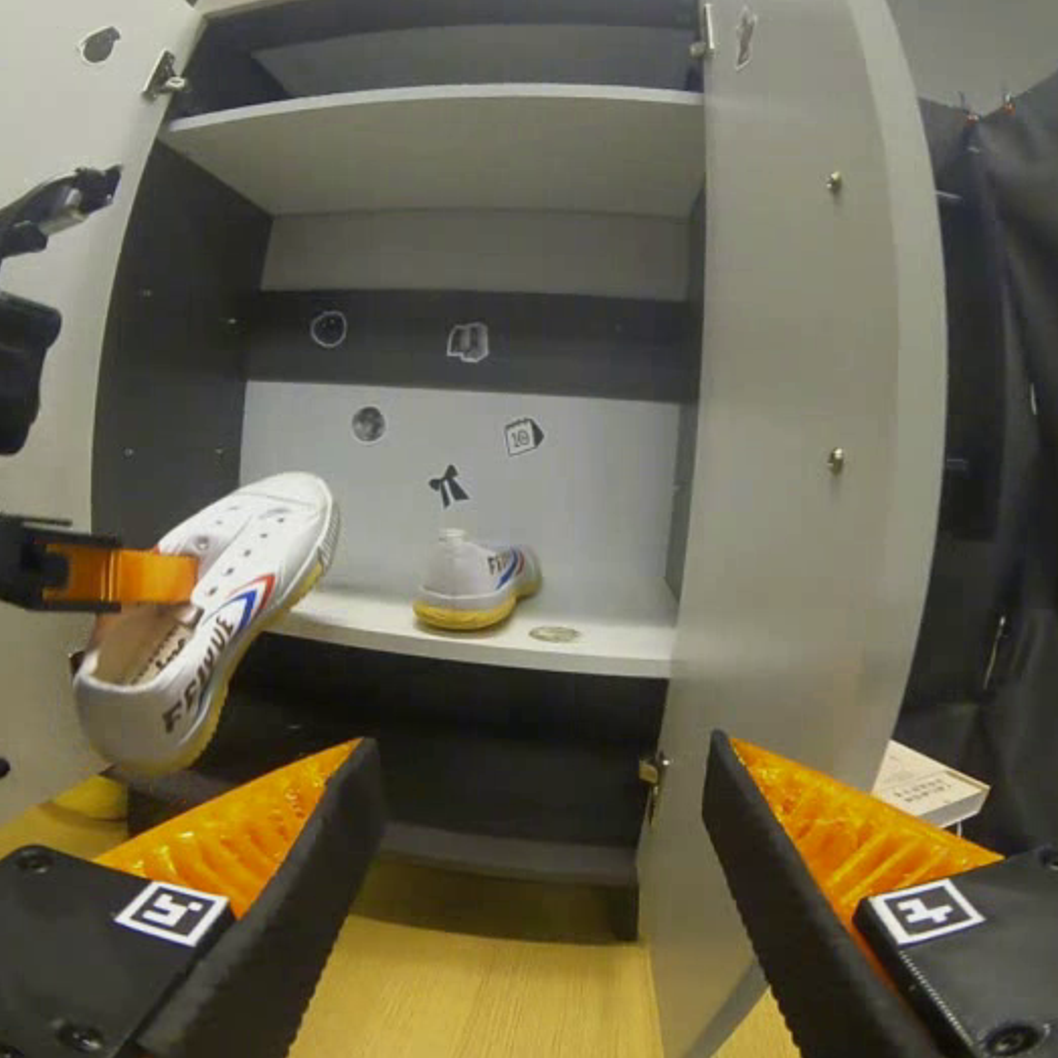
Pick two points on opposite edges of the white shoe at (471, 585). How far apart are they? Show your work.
True size ≈ 7.3 cm
Opposite edges: (425, 573), (521, 599)
Apparent size = √((521 - 425)² + (599 - 573)²) = 99 px
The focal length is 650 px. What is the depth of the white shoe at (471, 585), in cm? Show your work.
Distance = focal length × true size / apparent size = 650 × 7.3 / 99 = 47.9 cm
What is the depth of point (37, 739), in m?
0.338
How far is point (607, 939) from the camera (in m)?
0.411
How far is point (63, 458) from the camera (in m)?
0.402
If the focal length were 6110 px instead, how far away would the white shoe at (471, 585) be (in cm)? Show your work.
Distance = focal length × true size / apparent size = 6110 × 7.3 / 99 = 450.5 cm
